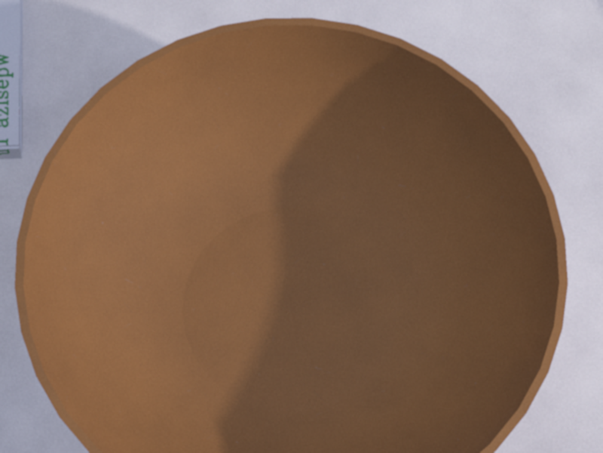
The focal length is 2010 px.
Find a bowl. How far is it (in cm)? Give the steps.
Position in the image: (291, 252)
Edge pixels: (18, 235), (564, 235)
Span in the image = 564 - 18 = 546 px
Real span ≈ 18.6 cm
Distance = focal length * real span / span in the image = 2010 * 18.6 / 546 = 68.5 cm
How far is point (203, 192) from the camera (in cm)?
73.6
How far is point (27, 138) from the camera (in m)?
0.751
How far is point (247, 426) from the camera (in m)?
0.705
